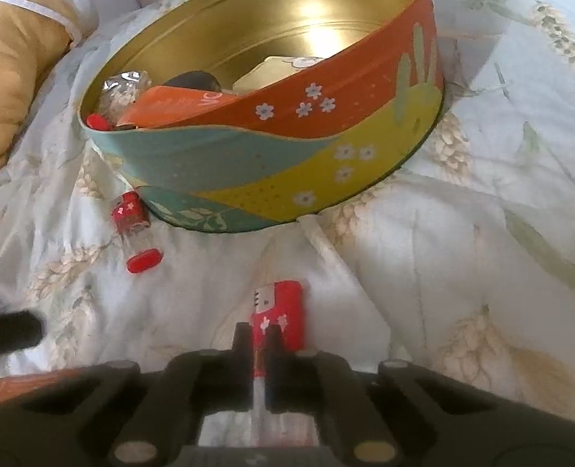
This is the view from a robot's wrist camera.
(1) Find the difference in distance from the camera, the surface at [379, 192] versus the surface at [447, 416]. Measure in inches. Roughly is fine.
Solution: The surface at [379, 192] sits 6 inches further back.
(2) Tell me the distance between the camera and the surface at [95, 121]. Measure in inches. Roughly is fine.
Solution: It's 9 inches away.
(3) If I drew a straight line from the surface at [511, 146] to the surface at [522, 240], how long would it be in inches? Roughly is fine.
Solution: Approximately 3 inches.
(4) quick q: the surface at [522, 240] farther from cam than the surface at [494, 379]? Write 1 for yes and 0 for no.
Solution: 1
